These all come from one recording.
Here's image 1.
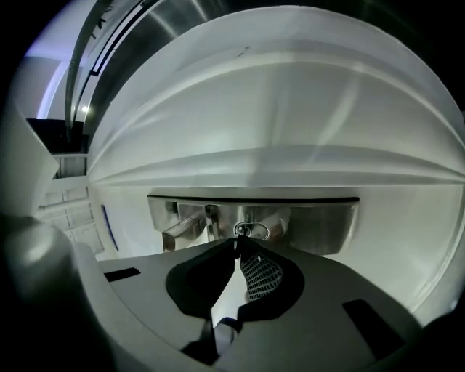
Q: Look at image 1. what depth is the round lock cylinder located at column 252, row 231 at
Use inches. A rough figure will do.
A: 5 inches
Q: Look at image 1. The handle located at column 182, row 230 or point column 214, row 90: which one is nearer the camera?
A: Point column 214, row 90
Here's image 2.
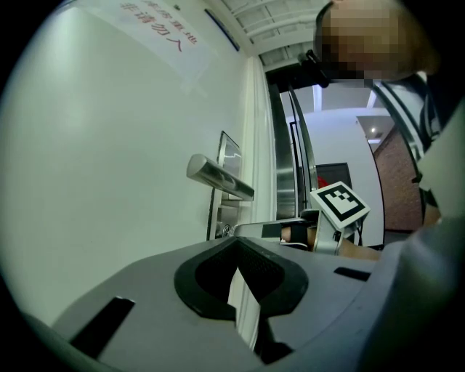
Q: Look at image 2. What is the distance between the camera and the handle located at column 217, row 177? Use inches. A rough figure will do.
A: 4 inches
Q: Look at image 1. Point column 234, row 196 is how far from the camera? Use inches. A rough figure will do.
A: 5 inches
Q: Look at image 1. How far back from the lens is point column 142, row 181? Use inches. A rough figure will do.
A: 5 inches
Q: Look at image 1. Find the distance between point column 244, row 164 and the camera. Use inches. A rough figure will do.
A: 3 inches
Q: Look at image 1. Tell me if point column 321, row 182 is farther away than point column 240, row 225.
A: Nope
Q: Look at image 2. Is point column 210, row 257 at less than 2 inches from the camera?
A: Nope
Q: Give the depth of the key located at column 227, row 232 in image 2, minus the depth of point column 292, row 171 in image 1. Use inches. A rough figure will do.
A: 5 inches
